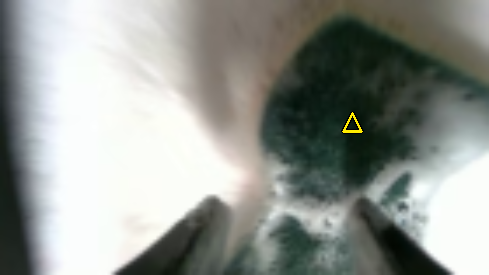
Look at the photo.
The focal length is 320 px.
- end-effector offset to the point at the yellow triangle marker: right 20 millimeters, up 26 millimeters and forward 11 millimeters
